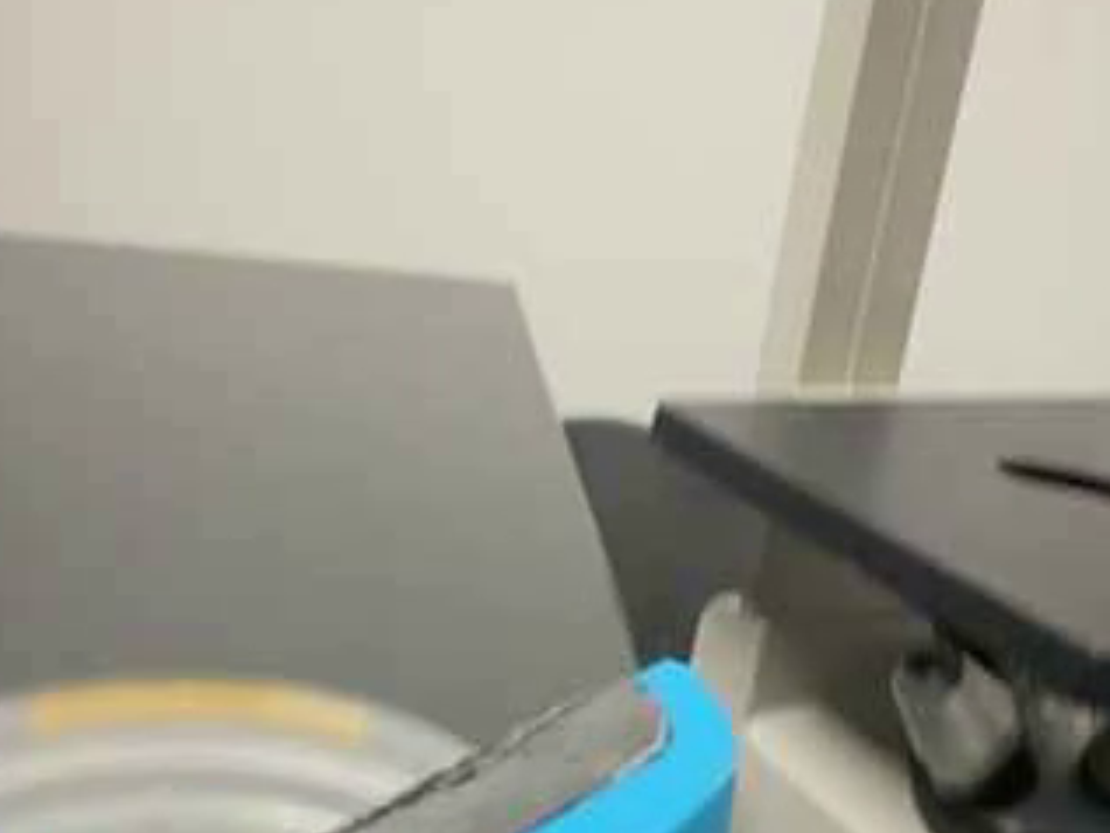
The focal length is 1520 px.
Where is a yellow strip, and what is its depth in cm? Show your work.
Location: (113, 701)
Endpoints: (33, 703), (369, 715)
Span in the image = √((369 - 33)² + (715 - 703)²) = 336 px
True span ≈ 4.7 cm
Distance from the camera = focal length × true span / span in the image = 1520 × 4.7 / 336 = 21.3 cm
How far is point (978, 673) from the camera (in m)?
0.345
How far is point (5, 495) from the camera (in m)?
0.356
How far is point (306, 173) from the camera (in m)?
1.053
